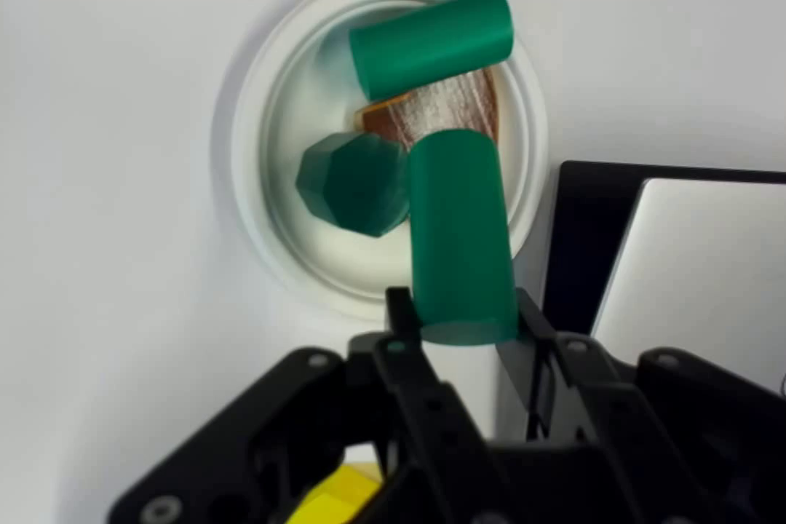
Prompt: Depth reading at the plate? [cm] Answer in JSON.
Response: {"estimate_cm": 24.8}

Prompt: How wide must the gripper open to fit around the green cylinder? [cm] Answer in JSON.
Response: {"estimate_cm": 2.9}

Prompt: depth of the upright green block
[cm] Answer in JSON.
Response: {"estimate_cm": 19.9}

Prompt: How long is the green cylinder in reality? [cm] Answer in JSON.
Response: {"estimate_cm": 6.6}

